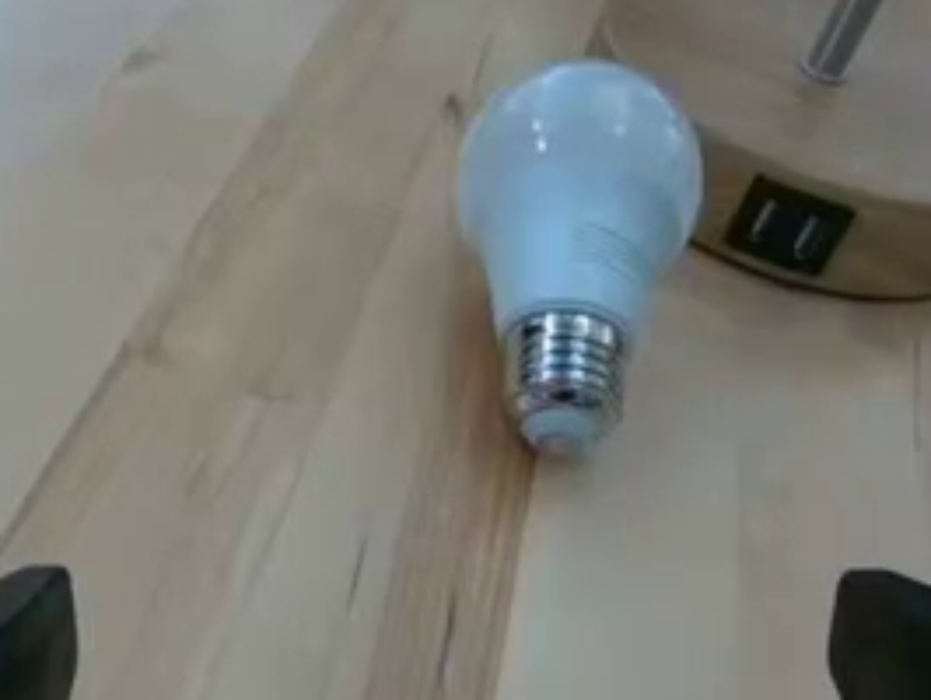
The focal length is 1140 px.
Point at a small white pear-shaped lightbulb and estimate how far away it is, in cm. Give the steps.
Pixel: (579, 215)
Opposite edges: (477, 257), (673, 257)
Span in pixels = 673 − 477 = 196 px
Actual span ≈ 4.4 cm
Depth = focal length × actual span / span in pixels = 1140 × 4.4 / 196 = 25.6 cm
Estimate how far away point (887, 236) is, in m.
0.305
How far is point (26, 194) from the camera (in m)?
0.279
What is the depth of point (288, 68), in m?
0.349
